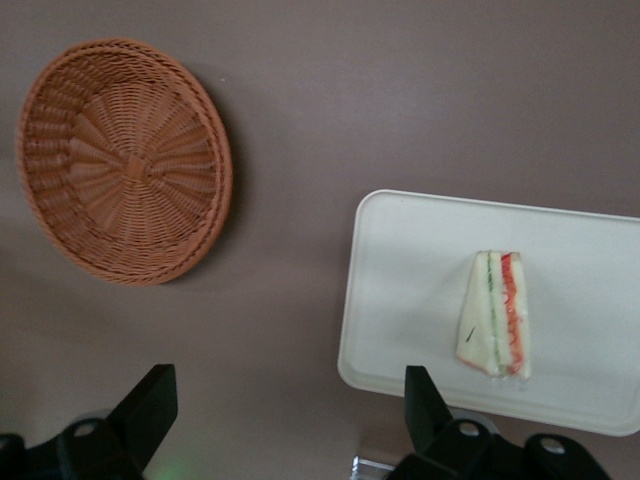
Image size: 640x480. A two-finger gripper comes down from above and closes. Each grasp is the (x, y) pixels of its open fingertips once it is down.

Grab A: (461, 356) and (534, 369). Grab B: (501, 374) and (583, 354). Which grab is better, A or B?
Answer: A

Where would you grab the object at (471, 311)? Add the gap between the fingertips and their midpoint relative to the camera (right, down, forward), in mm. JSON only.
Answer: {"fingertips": [[463, 365], [542, 341]], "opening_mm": 83, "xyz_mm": [190, 115, 410]}

